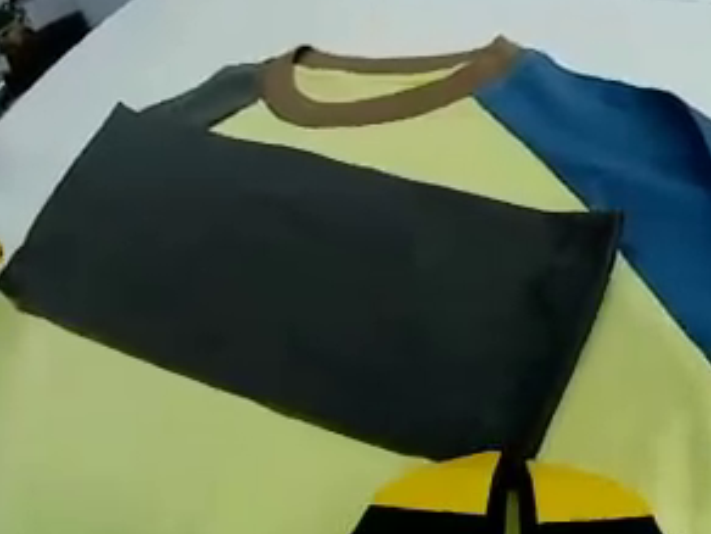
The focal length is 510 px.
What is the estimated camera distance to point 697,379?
108 millimetres

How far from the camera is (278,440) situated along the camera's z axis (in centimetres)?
14.2

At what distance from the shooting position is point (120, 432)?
164mm

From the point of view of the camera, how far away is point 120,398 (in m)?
0.173

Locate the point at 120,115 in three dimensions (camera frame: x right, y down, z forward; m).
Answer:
(-0.156, -0.089, 0.296)

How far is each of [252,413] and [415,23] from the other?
0.241m

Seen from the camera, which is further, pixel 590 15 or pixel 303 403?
pixel 590 15

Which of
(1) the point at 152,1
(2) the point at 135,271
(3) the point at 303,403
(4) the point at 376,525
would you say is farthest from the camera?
(1) the point at 152,1

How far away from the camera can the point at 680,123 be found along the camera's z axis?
154 mm

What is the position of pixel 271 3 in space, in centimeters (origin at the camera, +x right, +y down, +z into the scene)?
(-8.1, -21.1, 38.4)

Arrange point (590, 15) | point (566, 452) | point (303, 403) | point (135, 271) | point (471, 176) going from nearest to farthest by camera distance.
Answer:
point (566, 452) → point (303, 403) → point (471, 176) → point (135, 271) → point (590, 15)

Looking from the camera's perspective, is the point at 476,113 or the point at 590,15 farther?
the point at 590,15

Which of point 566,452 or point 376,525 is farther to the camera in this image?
point 566,452

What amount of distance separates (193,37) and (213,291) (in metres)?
0.300

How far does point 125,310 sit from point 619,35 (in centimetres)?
27.0

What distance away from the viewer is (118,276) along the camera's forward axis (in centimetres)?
20.9

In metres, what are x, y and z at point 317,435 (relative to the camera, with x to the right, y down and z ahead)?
(-0.012, 0.046, 0.138)

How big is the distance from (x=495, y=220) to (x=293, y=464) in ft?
0.323

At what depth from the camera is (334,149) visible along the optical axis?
0.218 meters

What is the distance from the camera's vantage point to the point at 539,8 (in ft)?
0.856

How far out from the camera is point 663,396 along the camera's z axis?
109 millimetres

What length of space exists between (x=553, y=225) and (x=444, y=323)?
0.158 ft

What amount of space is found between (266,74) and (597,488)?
10.54 inches
